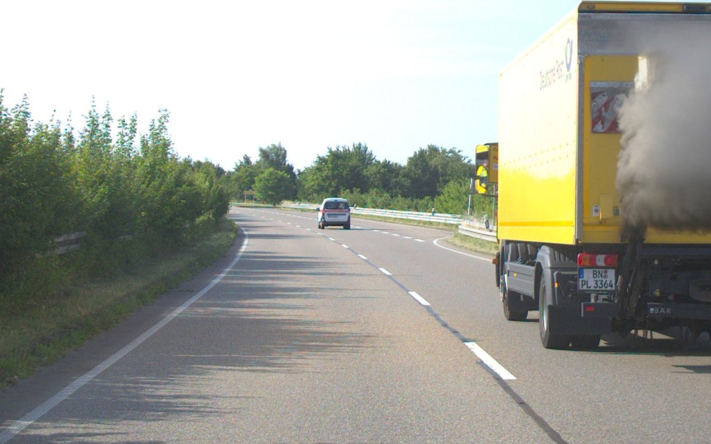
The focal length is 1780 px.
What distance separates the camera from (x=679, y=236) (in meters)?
15.3

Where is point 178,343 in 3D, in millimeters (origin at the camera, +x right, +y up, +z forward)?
(-1933, -1315, 19357)

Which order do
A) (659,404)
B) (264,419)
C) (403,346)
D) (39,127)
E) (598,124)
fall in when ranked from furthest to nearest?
(39,127)
(403,346)
(598,124)
(659,404)
(264,419)

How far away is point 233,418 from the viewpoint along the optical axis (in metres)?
12.8

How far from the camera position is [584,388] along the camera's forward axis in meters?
15.1

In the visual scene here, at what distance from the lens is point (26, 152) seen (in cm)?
2003

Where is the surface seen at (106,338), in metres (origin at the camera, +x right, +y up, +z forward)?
(-2.77, -1.29, 19.81)

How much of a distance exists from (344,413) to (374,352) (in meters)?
5.40

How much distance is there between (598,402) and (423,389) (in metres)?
1.60

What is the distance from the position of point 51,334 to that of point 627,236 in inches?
235

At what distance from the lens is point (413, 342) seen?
64.9 feet

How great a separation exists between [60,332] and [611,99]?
20.5 feet

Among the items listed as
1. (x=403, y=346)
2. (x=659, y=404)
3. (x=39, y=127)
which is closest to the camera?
(x=659, y=404)

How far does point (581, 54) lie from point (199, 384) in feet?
16.6

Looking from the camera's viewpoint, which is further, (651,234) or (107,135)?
(107,135)

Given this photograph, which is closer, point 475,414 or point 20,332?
point 475,414

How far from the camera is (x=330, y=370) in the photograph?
16653 millimetres

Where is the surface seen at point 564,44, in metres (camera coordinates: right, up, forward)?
(2.18, 1.84, 18.64)

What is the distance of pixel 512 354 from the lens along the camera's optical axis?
730 inches

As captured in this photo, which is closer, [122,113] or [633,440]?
[633,440]

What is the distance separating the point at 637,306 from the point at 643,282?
75.1 inches

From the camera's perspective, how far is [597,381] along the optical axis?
1572cm

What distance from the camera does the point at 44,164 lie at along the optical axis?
64.0 ft
